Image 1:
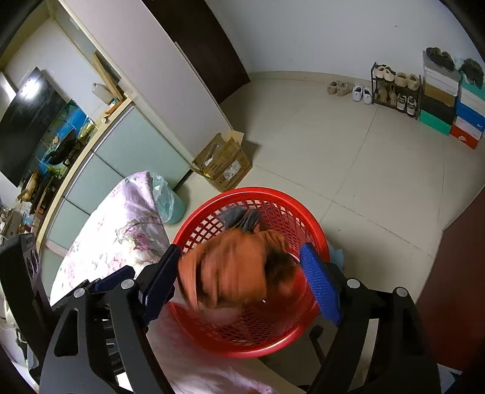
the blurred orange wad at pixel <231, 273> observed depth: 4.3 in
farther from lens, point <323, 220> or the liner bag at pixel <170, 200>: The liner bag at pixel <170, 200>
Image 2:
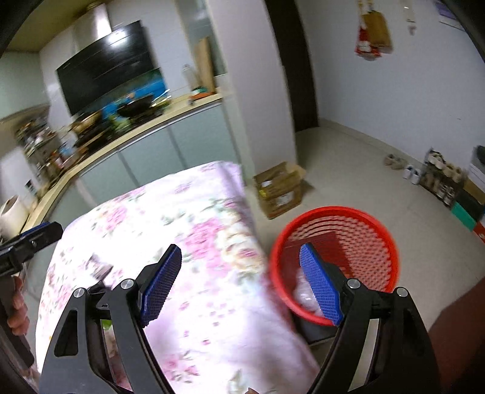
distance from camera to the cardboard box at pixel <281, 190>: 44.0 in
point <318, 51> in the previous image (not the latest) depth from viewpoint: 46.3 in
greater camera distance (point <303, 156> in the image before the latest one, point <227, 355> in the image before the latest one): Point <303, 156> in the image before the latest one
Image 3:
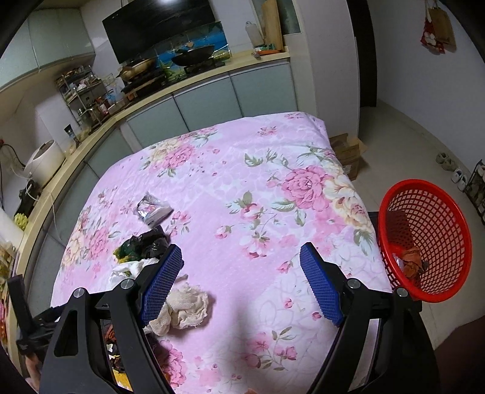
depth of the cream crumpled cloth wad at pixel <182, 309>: 6.4 in
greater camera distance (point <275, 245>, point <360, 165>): Point <360, 165>
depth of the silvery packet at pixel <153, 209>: 11.1 in
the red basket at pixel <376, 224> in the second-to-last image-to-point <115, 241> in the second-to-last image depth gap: 4.3 in
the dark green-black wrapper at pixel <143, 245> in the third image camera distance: 8.9 in
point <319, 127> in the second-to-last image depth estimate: 84.2 in
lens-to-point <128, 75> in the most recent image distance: 36.3 in
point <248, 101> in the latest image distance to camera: 42.4 in
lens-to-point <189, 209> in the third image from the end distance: 49.5 in
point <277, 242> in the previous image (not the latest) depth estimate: 11.4 in
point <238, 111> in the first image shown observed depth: 65.9 in
